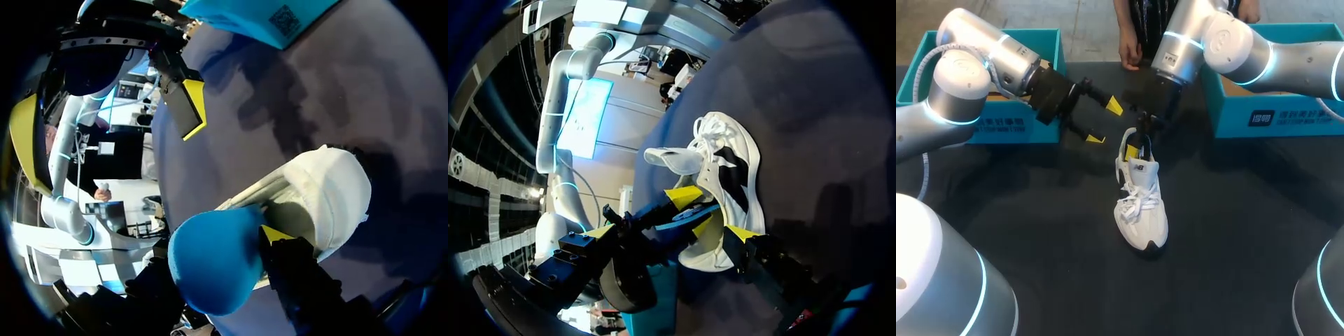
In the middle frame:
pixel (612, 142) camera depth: 7.3 feet
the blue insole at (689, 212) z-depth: 0.6 feet
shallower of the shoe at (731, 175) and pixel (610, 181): the shoe at (731, 175)
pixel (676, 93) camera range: 7.9 feet
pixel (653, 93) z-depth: 9.0 feet
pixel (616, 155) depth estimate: 7.2 feet
